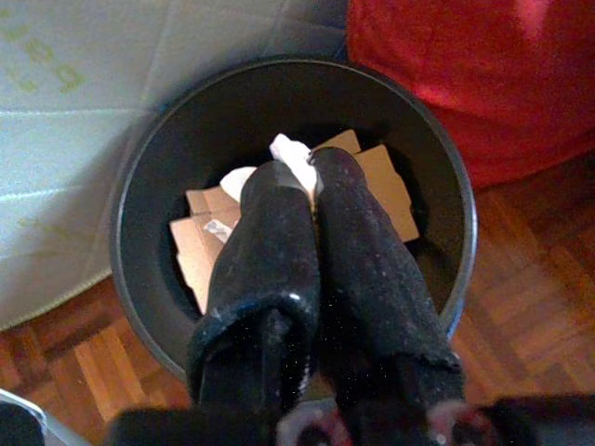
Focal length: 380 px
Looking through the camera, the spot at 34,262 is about 16.9 in away.
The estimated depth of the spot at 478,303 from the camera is 19.8 in.
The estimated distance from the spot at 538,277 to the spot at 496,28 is 15.4 in.
